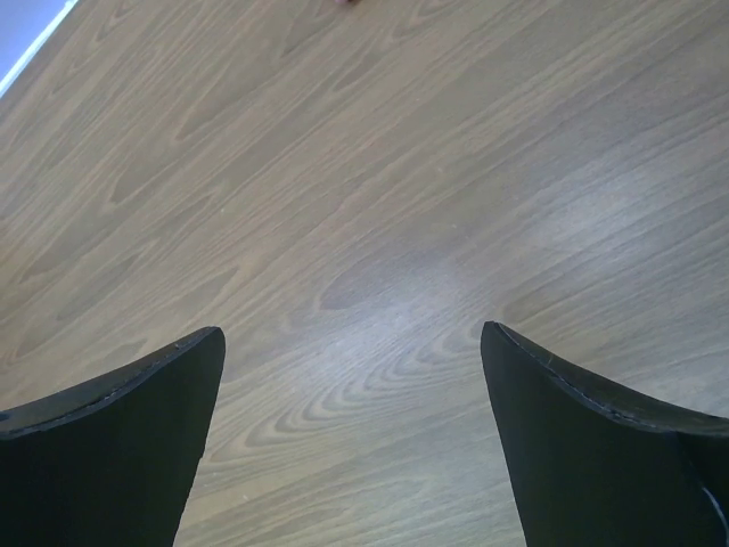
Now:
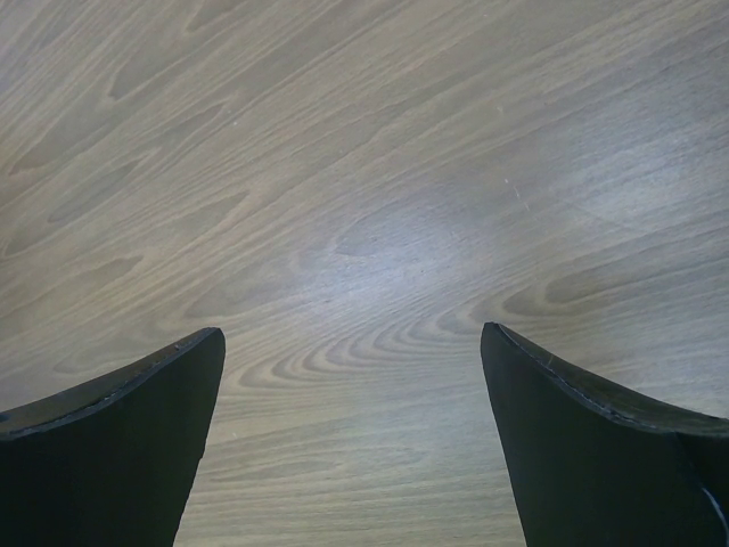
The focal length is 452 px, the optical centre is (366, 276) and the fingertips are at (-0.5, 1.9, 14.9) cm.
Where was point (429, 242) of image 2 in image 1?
[399, 287]
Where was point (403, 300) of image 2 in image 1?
[384, 341]
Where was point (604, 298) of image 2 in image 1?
[551, 312]
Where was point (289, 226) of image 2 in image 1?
[278, 291]
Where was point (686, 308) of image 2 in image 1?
[619, 310]
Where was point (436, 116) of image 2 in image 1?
[390, 183]
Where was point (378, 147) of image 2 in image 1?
[346, 214]
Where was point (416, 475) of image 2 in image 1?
[419, 506]
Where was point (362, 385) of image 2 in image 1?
[358, 427]
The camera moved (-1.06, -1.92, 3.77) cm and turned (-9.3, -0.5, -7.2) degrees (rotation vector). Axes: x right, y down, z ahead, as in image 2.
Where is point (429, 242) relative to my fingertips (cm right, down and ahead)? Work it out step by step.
Match in image 1: (399, 287)
Lens distortion: small
With the camera's turn undone = (399, 287) rotated by (9.3, 0.5, 7.2) degrees = (406, 218)
Parallax in y = 218 - 242 = -24 px
Pixels from centre = 218 - 276 = -58 px
Depth = (focal length × move down - pixels from centre × move ahead) / parallax = (452 × (-1.92) - (-58) × 3.77) / (-24) = (-867.84 - (-218.66)) / (-24) = -649.18 / (-24) = 27.0 cm
Right of the camera = (x - centre x) × depth / focal length = (429 - 366) × 27.0 / 452 = 3.8 cm
Down from the camera = (y - centre y) × depth / focal length = (242 - 276) × 27.0 / 452 = -2.0 cm
Offset = (right, down, depth) - fingertips = (3.8, -2.0, 27.0) - (-0.5, 1.9, 14.9) = (4.3, -3.9, 12.1) cm
Would closing now pinch that exact spot? no
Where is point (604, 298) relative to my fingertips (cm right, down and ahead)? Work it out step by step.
Match in image 1: (551, 312)
Lens distortion: small
With the camera's turn undone = (551, 312) rotated by (9.3, 0.5, 7.2) degrees = (554, 262)
Parallax in x = 554 - 604 = -50 px
Pixels from centre = 554 - 366 = 188 px
Depth = (focal length × move right - pixels from centre × move ahead) / parallax = (452 × (-1.06) - 188 × 3.77) / (-50) = (-479.12 - 708.76) / (-50) = -1187.88 / (-50) = 23.8 cm
Right of the camera = (x - centre x) × depth / focal length = (604 - 366) × 23.8 / 452 = 12.5 cm
Down from the camera = (y - centre y) × depth / focal length = (298 - 276) × 23.8 / 452 = 1.2 cm
Offset = (right, down, depth) - fingertips = (12.5, 1.2, 23.8) - (-0.5, 1.9, 14.9) = (13.0, -0.7, 8.9) cm
Would closing now pinch that exact spot? no
